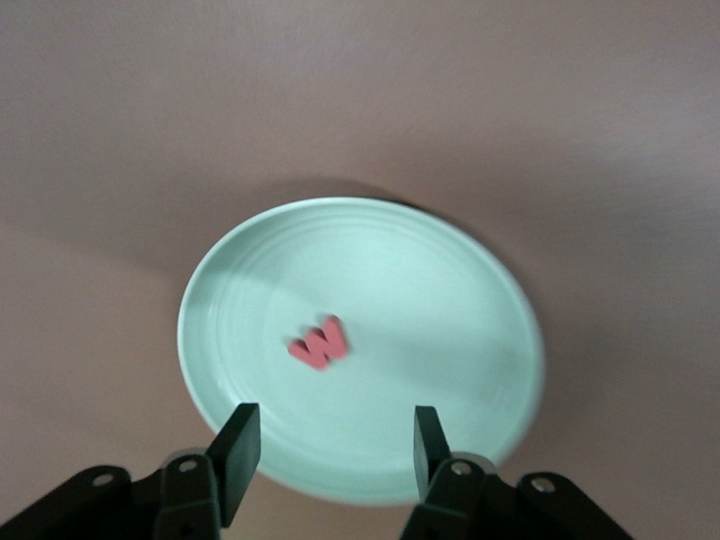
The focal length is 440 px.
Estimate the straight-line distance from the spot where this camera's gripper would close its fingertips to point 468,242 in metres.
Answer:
0.105

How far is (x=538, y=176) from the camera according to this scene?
21.1cm

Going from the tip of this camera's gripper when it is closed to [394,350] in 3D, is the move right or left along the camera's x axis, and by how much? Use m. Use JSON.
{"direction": "right", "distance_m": 0.028}

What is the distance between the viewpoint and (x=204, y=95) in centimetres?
21.6

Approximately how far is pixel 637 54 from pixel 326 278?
0.178m

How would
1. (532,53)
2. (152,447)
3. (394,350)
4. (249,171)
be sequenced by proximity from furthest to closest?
(152,447) > (394,350) > (249,171) > (532,53)

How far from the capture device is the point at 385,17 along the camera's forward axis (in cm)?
19.3

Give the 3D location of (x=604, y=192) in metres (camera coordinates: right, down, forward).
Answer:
(0.117, -0.040, 0.211)

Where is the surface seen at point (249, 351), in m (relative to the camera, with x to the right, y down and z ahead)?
(-0.070, 0.047, 0.267)

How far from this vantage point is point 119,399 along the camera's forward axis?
12.10 inches

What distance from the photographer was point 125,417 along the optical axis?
0.314 metres

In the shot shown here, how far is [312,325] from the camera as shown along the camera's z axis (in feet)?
0.838

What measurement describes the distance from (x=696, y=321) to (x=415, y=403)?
16.0 centimetres

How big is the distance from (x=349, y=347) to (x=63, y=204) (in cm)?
18.6

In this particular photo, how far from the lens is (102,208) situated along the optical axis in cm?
24.9

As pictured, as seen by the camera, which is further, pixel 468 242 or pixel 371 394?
pixel 371 394

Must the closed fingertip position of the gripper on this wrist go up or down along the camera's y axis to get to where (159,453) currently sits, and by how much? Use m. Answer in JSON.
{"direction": "down", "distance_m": 0.072}

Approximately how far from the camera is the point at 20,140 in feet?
0.781

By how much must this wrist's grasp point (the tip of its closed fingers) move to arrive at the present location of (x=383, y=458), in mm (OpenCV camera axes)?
(23, 58, 120)

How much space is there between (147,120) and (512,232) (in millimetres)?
197

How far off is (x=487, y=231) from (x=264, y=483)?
245 mm

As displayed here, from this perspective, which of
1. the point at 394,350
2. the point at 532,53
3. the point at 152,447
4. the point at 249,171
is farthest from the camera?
the point at 152,447

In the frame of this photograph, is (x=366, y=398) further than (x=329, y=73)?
Yes

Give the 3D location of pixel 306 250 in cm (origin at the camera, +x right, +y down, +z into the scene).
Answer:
(-3.1, -1.3, 23.6)

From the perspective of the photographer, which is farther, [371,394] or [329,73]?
[371,394]

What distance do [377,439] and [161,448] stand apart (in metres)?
0.165

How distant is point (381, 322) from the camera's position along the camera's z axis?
9.80 inches
